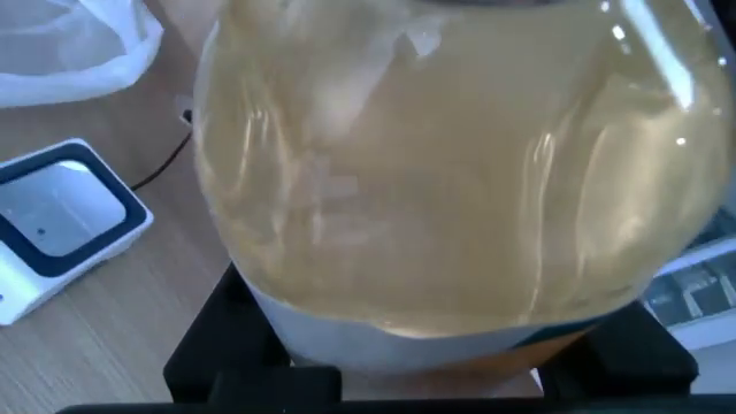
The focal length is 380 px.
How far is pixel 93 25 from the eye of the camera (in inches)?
16.82

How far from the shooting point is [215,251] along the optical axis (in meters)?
0.46

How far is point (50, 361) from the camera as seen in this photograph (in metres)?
0.29

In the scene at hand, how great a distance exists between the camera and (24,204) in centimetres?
27.1

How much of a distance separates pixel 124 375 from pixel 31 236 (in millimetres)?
143

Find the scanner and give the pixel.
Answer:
[58,230]

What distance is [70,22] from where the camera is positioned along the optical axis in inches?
16.54

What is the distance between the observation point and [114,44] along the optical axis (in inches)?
16.82

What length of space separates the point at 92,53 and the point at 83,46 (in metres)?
0.01

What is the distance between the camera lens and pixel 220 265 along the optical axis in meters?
0.45

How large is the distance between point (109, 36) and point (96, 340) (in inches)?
13.28

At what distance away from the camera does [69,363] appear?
0.983 feet

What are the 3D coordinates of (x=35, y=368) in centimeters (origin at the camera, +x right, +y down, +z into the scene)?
(-25.1, 12.4, 28.2)

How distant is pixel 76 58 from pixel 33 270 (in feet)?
0.89

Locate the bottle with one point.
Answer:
(461, 183)

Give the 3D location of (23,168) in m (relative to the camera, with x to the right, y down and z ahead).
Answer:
(-0.253, -0.028, 0.274)
